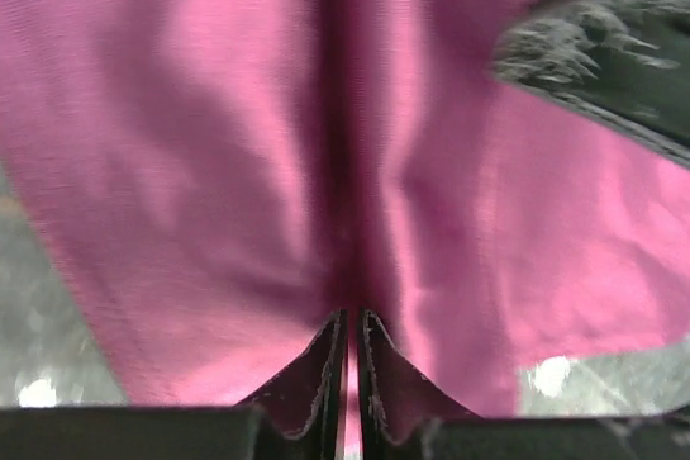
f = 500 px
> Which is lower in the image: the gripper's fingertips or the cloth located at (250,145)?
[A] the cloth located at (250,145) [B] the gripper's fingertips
B
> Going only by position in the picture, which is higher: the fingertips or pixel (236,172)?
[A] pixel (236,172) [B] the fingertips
A
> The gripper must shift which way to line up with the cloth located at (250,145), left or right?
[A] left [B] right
A
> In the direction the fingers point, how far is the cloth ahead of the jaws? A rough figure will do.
2 centimeters
